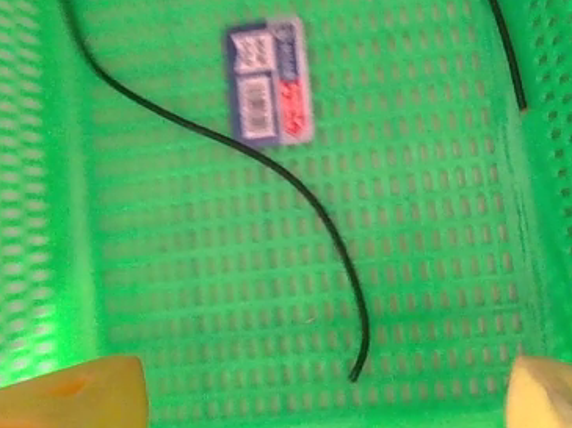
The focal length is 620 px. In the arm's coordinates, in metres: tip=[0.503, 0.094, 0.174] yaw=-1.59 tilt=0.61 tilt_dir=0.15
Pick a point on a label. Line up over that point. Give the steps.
Label: pixel (270, 82)
Spot straight below the gripper: (369, 306)
Offset right in the picture ≈ -0.042 m
Offset up in the picture ≈ 0.091 m
Picture right, in the arm's axes = (cos(yaw), sin(yaw)) = (cos(-1.59), sin(-1.59)) = (-0.019, -1.000)
Picture up, in the arm's axes = (-sin(yaw), cos(yaw)) = (1.000, -0.019)
Move = offset right × picture right + offset up × picture up = -0.042 × (-0.019, -1.000) + 0.091 × (1.000, -0.019) = (0.092, 0.040) m
Target = tip + move = (0.503, 0.094) + (0.092, 0.040) = (0.595, 0.134) m
Length of the move = √(0.092² + 0.040²) = 0.100 m
Lined up before the move (within 0.02 m)? 0.100 ≥ 0.02, so no
